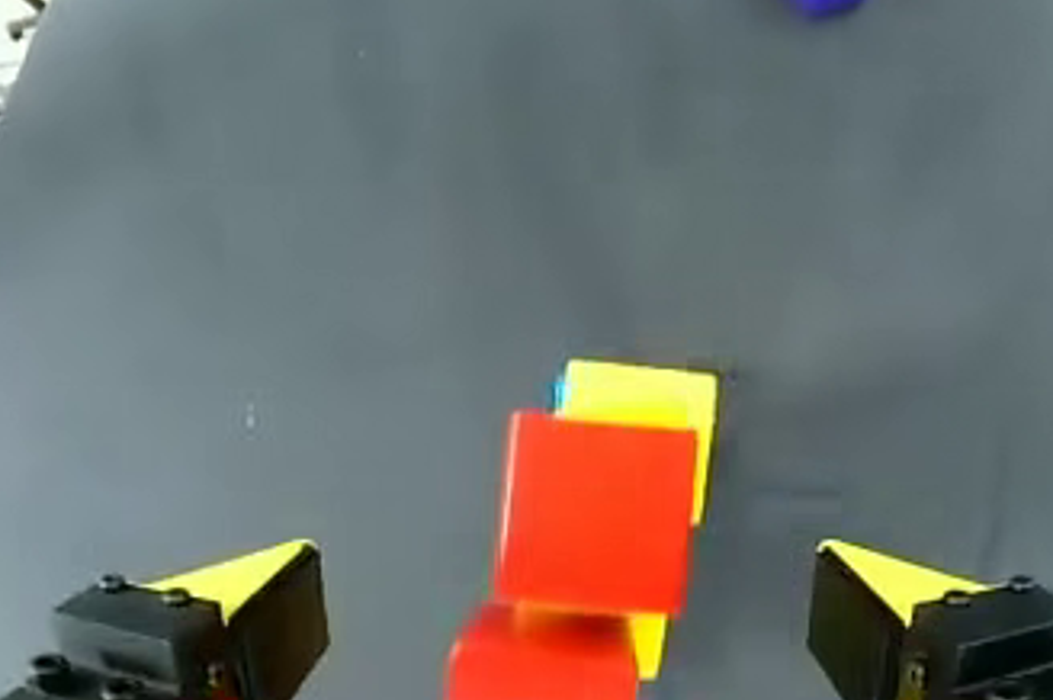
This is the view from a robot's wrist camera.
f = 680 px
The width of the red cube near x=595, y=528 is 2.9 cm.
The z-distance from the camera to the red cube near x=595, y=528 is 10.2 cm.
